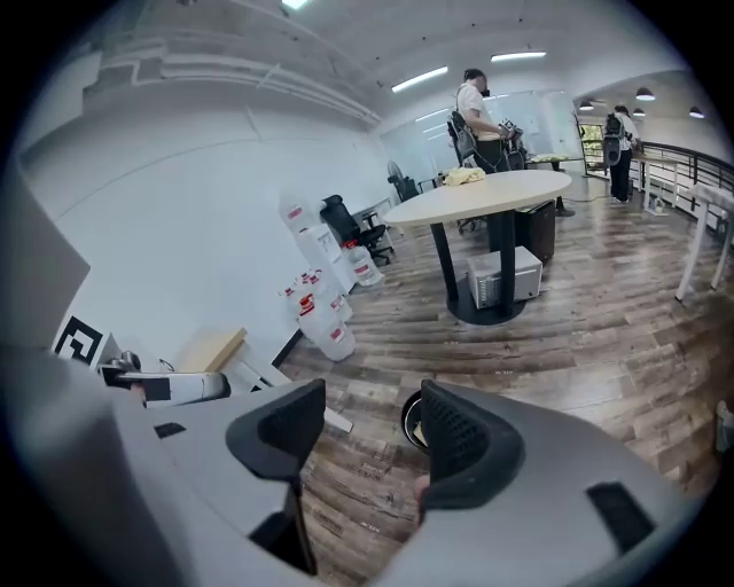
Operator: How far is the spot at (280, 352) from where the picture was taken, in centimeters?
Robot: 165.3 cm
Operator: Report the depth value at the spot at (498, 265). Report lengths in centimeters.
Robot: 94.8 cm
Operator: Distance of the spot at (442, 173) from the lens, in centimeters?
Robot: 398.9 cm
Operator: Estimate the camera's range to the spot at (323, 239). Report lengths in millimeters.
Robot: 1979 mm
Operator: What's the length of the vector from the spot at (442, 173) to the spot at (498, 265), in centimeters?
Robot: 456.1 cm
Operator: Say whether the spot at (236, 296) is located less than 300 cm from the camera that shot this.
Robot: Yes
